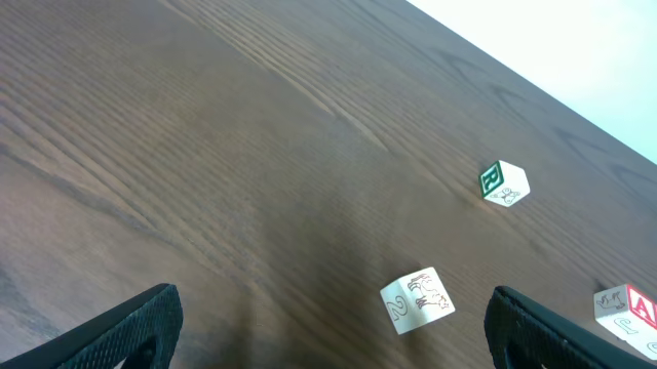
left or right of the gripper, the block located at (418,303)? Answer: right
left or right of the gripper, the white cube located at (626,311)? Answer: right
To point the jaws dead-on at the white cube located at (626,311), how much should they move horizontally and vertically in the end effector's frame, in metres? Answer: 0.242 metres to the right, 0.140 metres down
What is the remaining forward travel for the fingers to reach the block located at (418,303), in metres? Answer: ~0.081 metres
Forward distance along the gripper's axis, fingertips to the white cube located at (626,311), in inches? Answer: ~5.0 inches
